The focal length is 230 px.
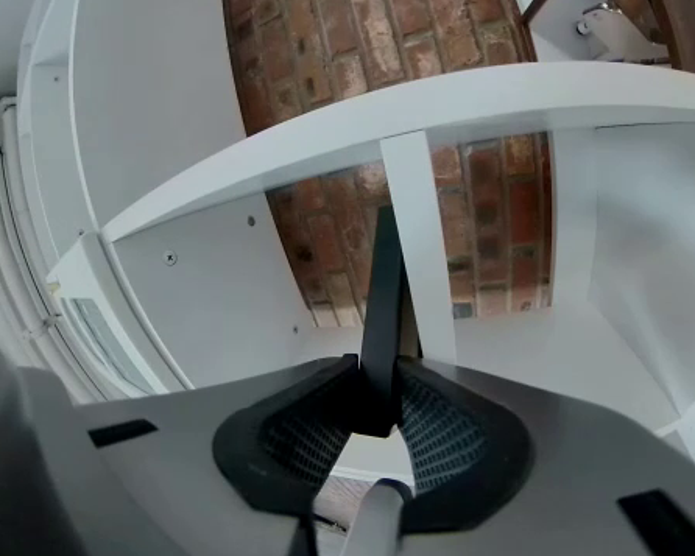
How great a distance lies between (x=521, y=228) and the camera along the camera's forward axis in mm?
319

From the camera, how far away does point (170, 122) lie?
20.4cm

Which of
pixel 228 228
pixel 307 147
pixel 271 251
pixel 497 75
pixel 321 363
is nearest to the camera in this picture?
pixel 497 75

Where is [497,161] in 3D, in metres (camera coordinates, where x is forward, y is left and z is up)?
(0.282, -0.225, 0.172)

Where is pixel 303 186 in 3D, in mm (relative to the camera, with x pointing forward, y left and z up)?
(398, 82, 162)

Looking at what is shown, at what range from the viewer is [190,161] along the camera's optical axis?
23.7cm

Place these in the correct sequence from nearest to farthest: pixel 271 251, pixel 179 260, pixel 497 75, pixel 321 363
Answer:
pixel 497 75, pixel 321 363, pixel 179 260, pixel 271 251

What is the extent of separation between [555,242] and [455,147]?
0.20 meters

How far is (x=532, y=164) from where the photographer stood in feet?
0.87

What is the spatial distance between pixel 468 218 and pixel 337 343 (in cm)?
29.5

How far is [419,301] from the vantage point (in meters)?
0.09

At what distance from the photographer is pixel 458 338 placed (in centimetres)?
31.1

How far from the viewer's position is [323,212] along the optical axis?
1.349 feet

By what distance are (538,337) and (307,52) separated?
55.4cm

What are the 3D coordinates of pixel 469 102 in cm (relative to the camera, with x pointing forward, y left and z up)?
(4.9, -3.4, 4.9)

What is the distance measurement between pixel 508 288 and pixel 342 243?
0.32 m

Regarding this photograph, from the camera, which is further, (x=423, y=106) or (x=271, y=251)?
(x=271, y=251)

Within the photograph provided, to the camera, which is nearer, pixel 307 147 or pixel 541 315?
pixel 307 147

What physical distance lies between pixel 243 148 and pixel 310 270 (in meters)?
0.41

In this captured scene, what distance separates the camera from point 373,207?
380mm

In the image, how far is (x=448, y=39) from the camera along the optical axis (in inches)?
8.40

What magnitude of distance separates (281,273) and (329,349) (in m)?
0.14

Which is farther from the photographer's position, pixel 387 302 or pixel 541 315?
pixel 541 315
